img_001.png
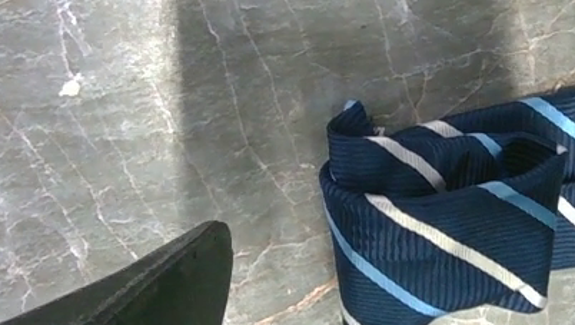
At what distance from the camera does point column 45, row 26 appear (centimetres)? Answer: About 15.4 centimetres
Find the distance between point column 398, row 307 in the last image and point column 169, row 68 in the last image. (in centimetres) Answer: About 7.9 centimetres
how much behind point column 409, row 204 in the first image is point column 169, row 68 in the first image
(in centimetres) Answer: About 2.3 centimetres
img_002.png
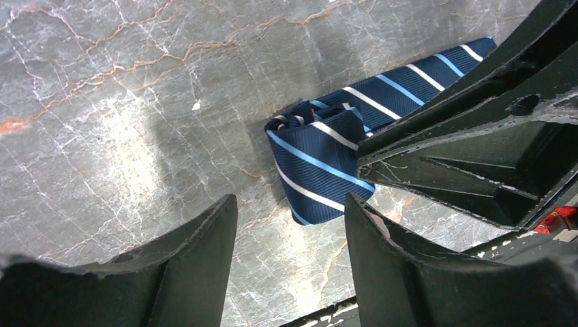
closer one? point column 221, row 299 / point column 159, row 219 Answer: Point column 221, row 299
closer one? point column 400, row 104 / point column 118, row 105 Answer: Point column 118, row 105
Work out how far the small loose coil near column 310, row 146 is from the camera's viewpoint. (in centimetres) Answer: About 15.5 centimetres
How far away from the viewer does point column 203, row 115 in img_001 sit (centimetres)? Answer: About 15.8 centimetres
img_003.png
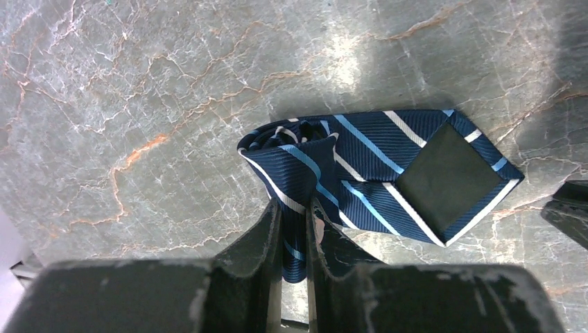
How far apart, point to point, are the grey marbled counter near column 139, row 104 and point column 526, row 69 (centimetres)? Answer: About 21.0 centimetres
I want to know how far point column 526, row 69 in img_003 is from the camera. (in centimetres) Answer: About 11.7 centimetres
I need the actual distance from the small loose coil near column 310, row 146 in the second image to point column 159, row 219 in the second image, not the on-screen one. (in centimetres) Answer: About 9.6 centimetres
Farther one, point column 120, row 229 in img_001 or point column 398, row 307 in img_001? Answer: Point column 120, row 229 in img_001
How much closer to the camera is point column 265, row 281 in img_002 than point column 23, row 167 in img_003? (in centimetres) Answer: 8.3 centimetres
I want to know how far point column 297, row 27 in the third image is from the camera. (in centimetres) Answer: About 13.9 centimetres
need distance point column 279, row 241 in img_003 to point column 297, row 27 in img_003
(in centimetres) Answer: About 10.0 centimetres
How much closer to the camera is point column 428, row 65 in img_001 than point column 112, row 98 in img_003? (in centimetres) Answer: 5.2 centimetres
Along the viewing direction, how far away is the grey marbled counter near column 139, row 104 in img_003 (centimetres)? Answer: About 19.5 centimetres
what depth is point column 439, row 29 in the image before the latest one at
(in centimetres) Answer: About 21.2 centimetres
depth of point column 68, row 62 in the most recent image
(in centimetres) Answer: About 20.0 centimetres
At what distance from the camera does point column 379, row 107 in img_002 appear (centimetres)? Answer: About 20.1 centimetres
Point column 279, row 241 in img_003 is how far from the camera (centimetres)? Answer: About 9.1 centimetres
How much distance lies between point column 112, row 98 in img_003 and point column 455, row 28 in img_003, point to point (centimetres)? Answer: About 20.6 centimetres
